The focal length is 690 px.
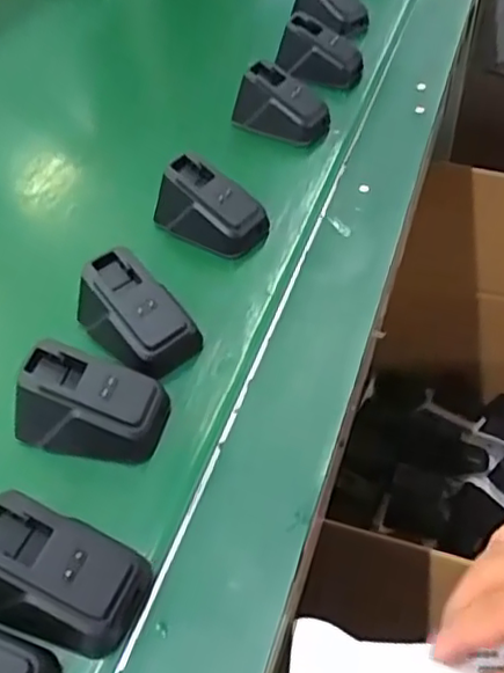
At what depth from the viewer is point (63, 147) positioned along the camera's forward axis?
1.62 metres

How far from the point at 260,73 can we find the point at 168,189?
13.9cm

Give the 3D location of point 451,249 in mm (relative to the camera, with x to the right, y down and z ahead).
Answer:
(232, -101, 789)

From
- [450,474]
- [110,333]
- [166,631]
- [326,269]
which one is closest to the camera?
[166,631]

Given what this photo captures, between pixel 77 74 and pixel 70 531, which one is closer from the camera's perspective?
pixel 70 531

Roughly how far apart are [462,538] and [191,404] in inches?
43.89

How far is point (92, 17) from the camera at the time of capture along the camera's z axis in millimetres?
1313

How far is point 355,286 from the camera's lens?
0.41 metres

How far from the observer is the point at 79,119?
1.57 metres

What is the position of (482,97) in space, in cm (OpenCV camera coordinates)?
(56.0, -58.0, 163.4)

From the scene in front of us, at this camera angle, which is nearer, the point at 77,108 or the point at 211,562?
the point at 211,562

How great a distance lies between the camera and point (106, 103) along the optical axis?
1571 mm

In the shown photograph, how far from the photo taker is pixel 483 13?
80.1 cm

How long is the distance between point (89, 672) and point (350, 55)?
473 millimetres

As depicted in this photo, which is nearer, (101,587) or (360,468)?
(101,587)

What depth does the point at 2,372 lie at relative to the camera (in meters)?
1.69

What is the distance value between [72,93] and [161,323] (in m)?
1.30

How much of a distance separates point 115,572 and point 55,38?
4.244ft

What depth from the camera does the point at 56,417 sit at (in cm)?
32.8

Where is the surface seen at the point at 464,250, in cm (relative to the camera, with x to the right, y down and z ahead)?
(24.6, -10.0, 78.8)

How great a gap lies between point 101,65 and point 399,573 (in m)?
1.24

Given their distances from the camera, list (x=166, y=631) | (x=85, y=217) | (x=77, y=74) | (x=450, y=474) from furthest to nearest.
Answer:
(x=85, y=217)
(x=77, y=74)
(x=450, y=474)
(x=166, y=631)

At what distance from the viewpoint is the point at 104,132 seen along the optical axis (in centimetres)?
163.5
